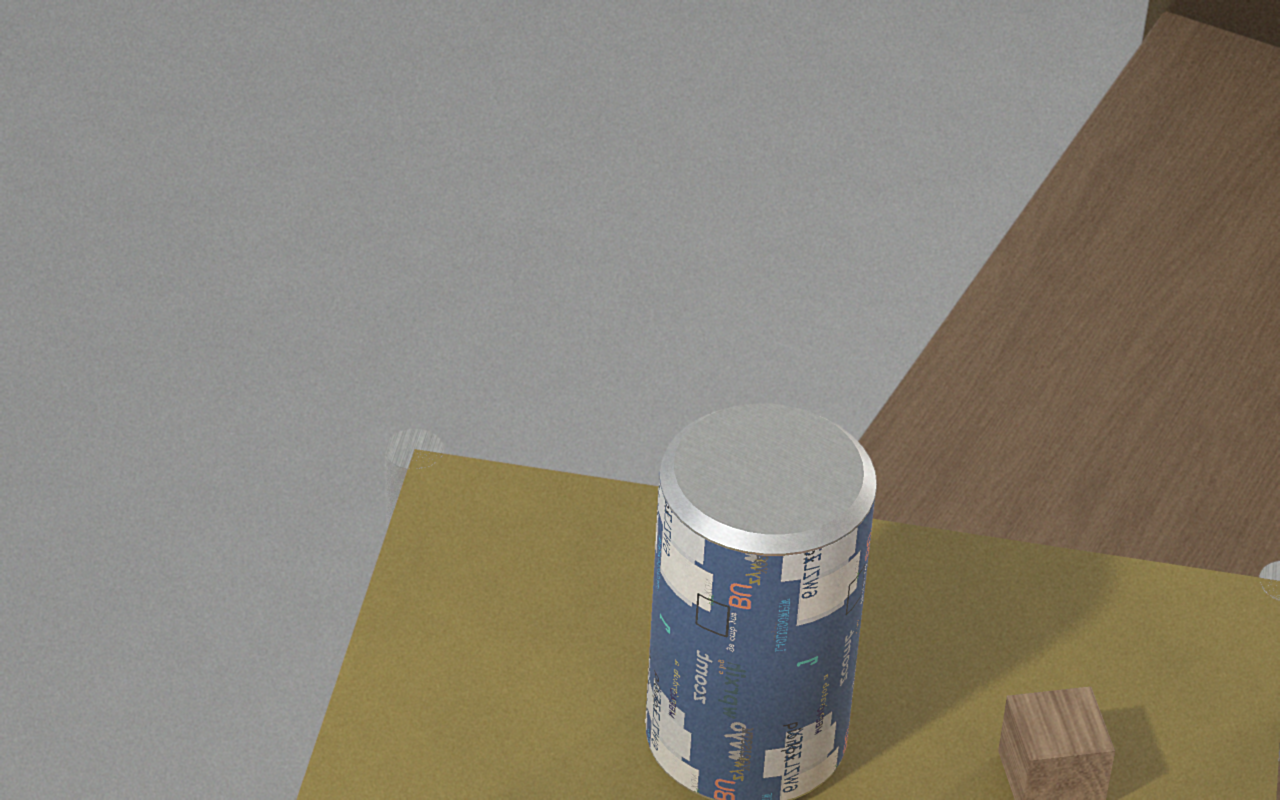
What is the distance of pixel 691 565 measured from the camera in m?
1.061

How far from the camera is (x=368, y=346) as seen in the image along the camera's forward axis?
10.680ft

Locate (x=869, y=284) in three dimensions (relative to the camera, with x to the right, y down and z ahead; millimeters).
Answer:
(219, -110, 3347)

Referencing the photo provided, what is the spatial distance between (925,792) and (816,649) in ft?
0.273

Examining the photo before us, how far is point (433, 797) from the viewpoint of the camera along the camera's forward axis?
1125 millimetres

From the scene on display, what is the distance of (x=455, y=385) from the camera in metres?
3.220

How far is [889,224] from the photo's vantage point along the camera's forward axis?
3415 millimetres

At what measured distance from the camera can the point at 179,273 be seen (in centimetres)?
332.2

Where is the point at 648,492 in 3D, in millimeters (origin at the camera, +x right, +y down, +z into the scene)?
(3, 32, 1233)

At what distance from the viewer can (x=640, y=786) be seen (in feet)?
3.713

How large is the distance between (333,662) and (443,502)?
1753mm

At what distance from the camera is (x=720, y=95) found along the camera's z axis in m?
3.557

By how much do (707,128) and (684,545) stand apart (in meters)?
2.478

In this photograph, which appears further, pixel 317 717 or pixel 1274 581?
pixel 317 717

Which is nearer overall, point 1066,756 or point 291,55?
point 1066,756

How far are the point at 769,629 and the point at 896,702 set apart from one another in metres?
0.111

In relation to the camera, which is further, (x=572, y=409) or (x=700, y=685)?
(x=572, y=409)
